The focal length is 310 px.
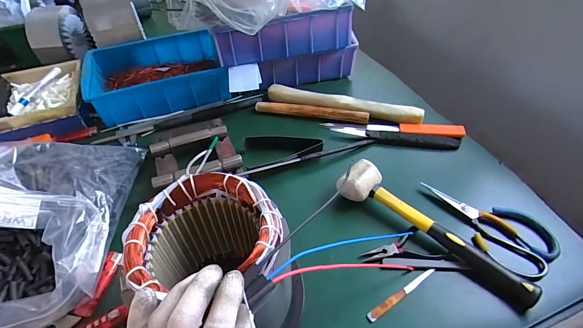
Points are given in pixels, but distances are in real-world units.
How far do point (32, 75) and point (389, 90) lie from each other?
2.709 feet

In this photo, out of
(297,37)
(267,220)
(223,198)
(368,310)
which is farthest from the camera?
(297,37)

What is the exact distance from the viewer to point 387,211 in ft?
1.581

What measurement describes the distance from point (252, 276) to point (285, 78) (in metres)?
0.565

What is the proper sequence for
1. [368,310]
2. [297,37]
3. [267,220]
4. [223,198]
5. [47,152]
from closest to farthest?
[267,220] < [223,198] < [368,310] < [47,152] < [297,37]

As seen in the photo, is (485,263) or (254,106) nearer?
(485,263)

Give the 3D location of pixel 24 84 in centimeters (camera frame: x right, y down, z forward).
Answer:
(-57.6, -17.3, 67.1)

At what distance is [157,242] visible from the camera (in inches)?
12.00

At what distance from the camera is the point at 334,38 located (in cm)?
65.1

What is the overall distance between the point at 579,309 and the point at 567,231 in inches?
5.00

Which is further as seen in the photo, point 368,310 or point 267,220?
point 368,310

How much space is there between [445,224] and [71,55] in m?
0.917

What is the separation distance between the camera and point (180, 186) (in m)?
0.309

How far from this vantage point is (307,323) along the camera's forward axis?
37.5 cm

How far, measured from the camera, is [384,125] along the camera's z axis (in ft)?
2.080

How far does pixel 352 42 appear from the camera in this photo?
0.683 meters

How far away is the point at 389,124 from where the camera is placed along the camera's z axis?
63.1cm

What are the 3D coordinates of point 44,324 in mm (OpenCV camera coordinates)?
(-306, 199, 384)

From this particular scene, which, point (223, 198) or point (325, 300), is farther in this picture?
point (325, 300)

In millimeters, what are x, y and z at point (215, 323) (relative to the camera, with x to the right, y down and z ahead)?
(-51, 107, 207)

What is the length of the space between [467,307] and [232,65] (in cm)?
58.0

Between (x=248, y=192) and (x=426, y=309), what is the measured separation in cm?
28.1

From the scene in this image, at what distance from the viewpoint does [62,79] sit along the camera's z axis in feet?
2.275
